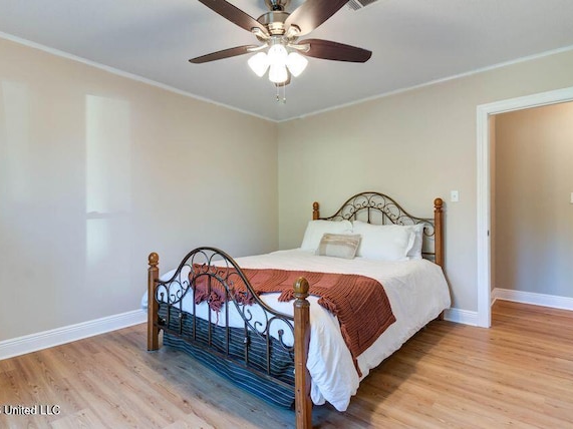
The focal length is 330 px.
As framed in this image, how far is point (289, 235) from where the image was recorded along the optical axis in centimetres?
463

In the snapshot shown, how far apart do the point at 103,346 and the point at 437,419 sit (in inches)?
97.4

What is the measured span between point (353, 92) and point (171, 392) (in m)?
3.18

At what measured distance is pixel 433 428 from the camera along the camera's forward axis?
1.65 m

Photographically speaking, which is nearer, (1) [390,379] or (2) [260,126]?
(1) [390,379]

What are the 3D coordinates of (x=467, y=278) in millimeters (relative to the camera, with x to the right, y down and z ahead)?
(1715, 604, 3118)

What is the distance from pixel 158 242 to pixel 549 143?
14.2ft

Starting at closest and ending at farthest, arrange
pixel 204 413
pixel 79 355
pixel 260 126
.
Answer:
pixel 204 413 → pixel 79 355 → pixel 260 126

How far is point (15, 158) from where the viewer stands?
2.57 meters

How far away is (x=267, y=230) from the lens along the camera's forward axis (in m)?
4.59

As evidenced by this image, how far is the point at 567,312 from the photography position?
3.38m

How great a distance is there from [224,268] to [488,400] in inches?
71.8

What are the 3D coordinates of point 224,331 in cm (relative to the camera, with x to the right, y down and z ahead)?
(-39, 73, 209)

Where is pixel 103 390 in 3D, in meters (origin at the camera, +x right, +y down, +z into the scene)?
(-1.11, 1.07, 2.06)

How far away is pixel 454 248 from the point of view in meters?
3.19

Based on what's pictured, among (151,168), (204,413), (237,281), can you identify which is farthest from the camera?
(151,168)

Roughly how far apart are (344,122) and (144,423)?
136 inches

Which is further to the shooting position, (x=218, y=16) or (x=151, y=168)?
(x=151, y=168)

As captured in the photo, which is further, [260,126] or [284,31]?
[260,126]

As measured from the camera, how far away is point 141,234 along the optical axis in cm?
329

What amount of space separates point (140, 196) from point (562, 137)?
445 centimetres

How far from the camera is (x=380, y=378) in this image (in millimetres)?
2160

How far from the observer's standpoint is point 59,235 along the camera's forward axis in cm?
277
